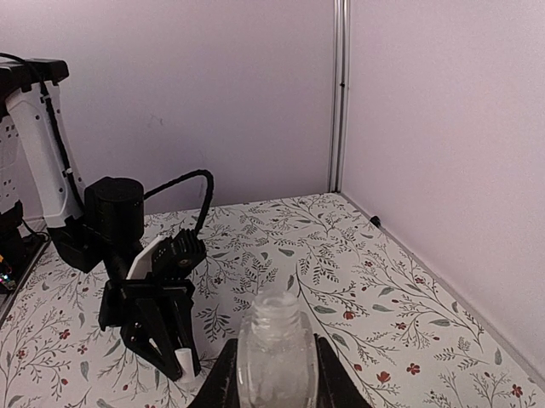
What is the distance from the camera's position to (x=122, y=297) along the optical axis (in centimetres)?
23.8

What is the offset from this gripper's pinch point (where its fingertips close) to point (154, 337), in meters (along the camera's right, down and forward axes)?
(-0.109, 0.070, 0.134)

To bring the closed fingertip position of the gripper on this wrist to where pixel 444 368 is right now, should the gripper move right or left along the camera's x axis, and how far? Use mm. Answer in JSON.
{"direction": "right", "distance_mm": 201}

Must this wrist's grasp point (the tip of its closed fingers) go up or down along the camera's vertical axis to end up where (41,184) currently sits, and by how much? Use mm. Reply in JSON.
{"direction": "up", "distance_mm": 75}

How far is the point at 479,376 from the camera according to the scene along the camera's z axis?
243 mm

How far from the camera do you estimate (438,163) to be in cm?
43.0

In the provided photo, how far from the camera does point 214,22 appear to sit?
557mm

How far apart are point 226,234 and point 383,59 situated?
0.480 meters

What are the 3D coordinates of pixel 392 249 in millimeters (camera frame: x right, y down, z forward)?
(221, 87, 504)

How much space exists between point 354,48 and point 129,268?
653 mm

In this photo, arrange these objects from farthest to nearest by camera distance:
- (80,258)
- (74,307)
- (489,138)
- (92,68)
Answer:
(92,68) → (74,307) → (489,138) → (80,258)

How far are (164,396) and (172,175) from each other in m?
0.528

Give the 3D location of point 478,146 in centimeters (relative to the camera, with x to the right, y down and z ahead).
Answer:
(29.8, -8.2, 34.6)

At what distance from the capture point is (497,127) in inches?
12.06

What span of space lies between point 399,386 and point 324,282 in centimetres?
20.0

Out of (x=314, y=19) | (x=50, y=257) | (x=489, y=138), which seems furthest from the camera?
(x=314, y=19)

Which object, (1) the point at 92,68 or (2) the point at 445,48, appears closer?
(2) the point at 445,48

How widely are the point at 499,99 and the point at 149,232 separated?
2.155 ft

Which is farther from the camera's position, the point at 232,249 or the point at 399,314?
the point at 232,249

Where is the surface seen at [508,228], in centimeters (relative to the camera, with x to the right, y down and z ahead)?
(32.2, 3.5, 30.6)

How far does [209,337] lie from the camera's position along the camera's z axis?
1.086ft

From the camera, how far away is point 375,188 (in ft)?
2.057

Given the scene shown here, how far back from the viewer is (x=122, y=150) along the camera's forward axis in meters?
0.621

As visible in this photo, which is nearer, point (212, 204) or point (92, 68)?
point (92, 68)

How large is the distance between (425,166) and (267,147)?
0.384m

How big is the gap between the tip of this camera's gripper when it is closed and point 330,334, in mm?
276

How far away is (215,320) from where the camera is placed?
357 mm
